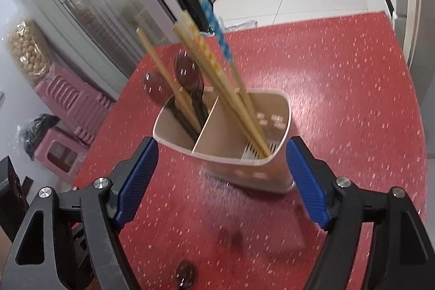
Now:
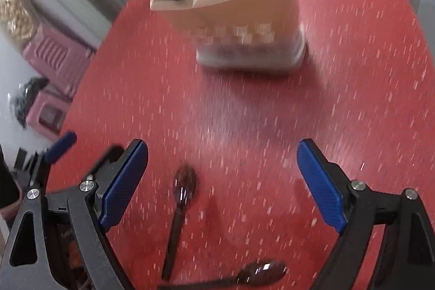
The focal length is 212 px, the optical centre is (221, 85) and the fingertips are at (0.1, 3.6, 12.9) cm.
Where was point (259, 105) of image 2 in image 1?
[253, 222]
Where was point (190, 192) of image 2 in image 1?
[190, 282]
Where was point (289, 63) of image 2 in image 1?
[284, 189]
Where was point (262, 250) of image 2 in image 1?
out of view
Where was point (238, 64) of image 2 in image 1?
[237, 181]
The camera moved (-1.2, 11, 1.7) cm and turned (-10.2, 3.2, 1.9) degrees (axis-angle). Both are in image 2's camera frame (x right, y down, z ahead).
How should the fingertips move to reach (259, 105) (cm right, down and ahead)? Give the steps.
Match in image 1: (253, 222)
Lens distortion: too large to triangulate
Estimated depth ≈ 25.2 cm
Right of the camera = (x - centre x) × depth / focal length = (259 - 221) × 25.2 / 212 = 4.5 cm
Down from the camera = (y - centre y) × depth / focal length = (105 - 85) × 25.2 / 212 = 2.4 cm
Offset = (right, down, depth) - fingertips = (4.5, 2.4, 25.2) - (0.1, 3.6, 12.9) = (4.4, -1.2, 12.3) cm
Would the fingertips close on that exact spot? no
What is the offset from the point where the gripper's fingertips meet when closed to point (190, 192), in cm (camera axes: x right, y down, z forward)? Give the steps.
Match in image 1: (190, 282)
Lens distortion: too large to triangulate
Estimated depth ≈ 22.2 cm
Right of the camera ≈ -3.6 cm
Down from the camera ≈ 12.4 cm
Offset = (right, down, depth) - fingertips = (-3.6, 12.4, 22.2) - (0.1, 3.6, 12.9) = (-3.7, 8.8, 9.3) cm
Would the fingertips close on that exact spot? no
